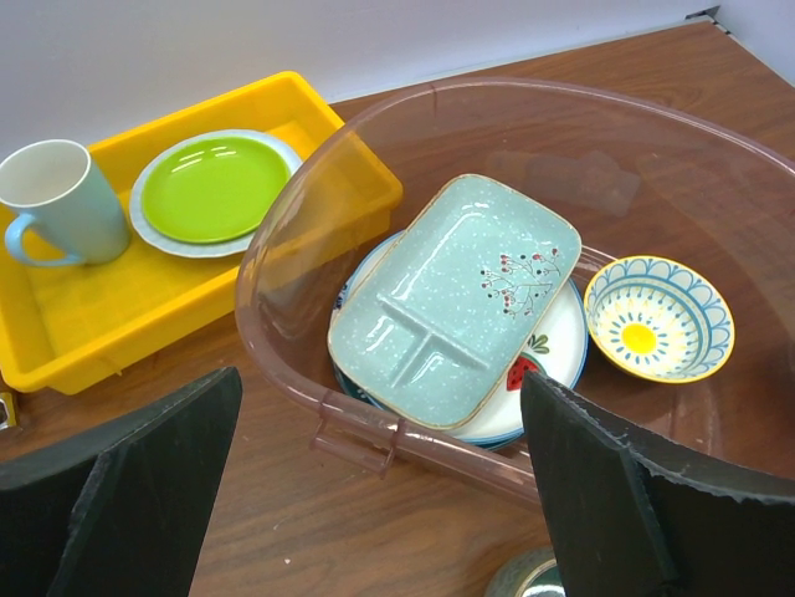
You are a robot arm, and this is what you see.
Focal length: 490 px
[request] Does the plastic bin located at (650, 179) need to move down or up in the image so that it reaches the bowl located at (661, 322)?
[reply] Down
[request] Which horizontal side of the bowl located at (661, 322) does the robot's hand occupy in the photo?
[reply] Left
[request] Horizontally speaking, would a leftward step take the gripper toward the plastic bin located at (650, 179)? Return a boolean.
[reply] False
